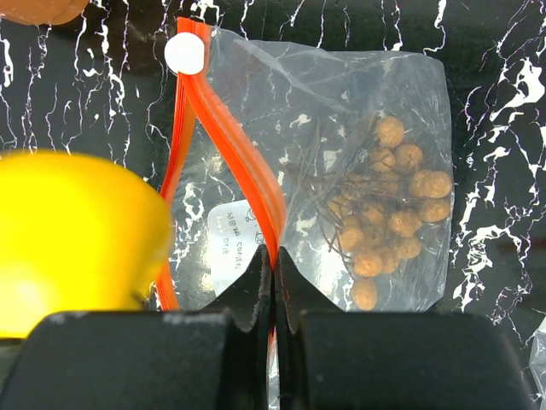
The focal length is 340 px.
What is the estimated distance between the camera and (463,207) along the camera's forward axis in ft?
1.079

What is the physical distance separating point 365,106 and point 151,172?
0.800 feet

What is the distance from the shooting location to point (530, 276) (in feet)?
1.084

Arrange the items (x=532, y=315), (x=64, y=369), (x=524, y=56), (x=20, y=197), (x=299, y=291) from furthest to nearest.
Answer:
(x=532, y=315) > (x=524, y=56) > (x=20, y=197) > (x=299, y=291) > (x=64, y=369)

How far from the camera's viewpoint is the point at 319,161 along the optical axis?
1.122 ft

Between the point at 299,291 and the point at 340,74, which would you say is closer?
the point at 299,291

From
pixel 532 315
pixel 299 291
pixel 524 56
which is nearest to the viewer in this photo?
pixel 299 291

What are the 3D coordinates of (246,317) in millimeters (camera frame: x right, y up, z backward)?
(-7, -24, -73)

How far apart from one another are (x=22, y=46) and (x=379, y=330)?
0.501m

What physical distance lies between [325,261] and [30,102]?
15.42 inches

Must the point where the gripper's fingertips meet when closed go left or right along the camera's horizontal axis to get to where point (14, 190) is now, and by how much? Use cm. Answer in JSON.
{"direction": "left", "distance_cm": 8.9}

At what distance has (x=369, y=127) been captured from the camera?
1.070ft

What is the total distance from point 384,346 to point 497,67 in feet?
1.177

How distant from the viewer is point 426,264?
342 millimetres

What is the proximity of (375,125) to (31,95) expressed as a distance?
0.396m

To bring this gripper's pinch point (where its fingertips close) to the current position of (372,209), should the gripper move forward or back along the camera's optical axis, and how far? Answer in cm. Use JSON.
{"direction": "forward", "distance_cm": 18.8}

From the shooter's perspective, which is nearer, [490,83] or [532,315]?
[490,83]

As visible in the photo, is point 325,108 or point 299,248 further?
point 299,248

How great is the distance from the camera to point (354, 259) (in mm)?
347

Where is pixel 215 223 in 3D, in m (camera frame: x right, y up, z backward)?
(-0.069, -0.017, -0.380)

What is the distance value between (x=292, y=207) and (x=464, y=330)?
321mm

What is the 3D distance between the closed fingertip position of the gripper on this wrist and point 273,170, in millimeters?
212

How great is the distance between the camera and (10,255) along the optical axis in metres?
0.109

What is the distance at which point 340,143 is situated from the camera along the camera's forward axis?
335 millimetres

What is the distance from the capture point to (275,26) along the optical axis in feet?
1.074

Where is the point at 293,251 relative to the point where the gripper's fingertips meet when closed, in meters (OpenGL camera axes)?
(0.021, -0.027, -0.212)

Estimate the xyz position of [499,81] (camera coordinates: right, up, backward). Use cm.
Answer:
(20.4, 11.6, -30.2)
